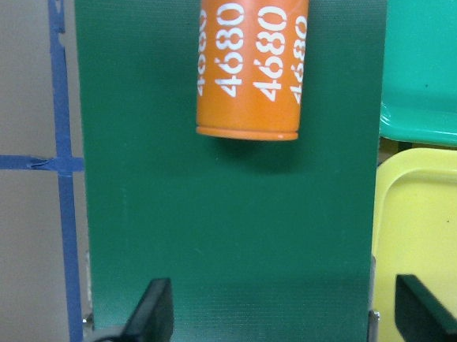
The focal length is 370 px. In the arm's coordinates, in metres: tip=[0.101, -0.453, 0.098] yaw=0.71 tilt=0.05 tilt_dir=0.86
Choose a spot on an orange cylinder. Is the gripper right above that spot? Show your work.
Orange cylinder: pixel (255, 3)
Spot straight below the gripper: (273, 255)
Gap right in the picture ≈ -0.009 m
Gap up in the picture ≈ 0.116 m
Picture right, in the arm's axes = (cos(yaw), sin(yaw)) = (cos(0.71), sin(0.71)) = (0.758, 0.652)
Picture up, in the arm's axes = (-sin(yaw), cos(yaw)) = (-0.652, 0.758)
Move = gap right × picture right + gap up × picture up = -0.009 × (0.758, 0.652) + 0.116 × (-0.652, 0.758) = (-0.082, 0.082) m
Target = tip + move = (0.101, -0.453) + (-0.082, 0.082) = (0.019, -0.371) m
Distance to move = √((-0.082)² + 0.082²) = 0.116 m
Lined up (within 0.02 m)? 0.116 ≥ 0.02, so no
